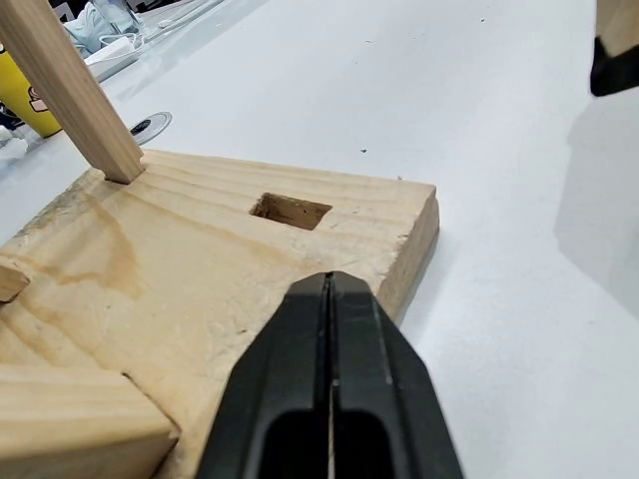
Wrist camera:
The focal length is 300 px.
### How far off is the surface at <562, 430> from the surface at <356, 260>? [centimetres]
7.3 centimetres

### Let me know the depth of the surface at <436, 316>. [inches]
4.3 inches

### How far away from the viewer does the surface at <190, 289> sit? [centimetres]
11.5 centimetres

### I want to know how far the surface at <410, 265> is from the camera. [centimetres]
11.4 centimetres

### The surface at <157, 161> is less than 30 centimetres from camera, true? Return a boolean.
true

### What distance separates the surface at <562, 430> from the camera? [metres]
0.080 metres

